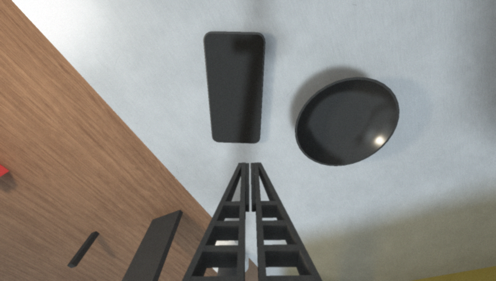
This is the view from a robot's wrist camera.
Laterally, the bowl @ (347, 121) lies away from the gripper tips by 0.144 metres right.
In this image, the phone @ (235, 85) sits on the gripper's left.
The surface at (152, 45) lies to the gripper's left.
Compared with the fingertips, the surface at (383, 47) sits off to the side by 0.164 metres right.
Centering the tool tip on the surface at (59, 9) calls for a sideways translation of 0.223 metres left.
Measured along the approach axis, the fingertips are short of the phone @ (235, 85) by 0.184 metres.
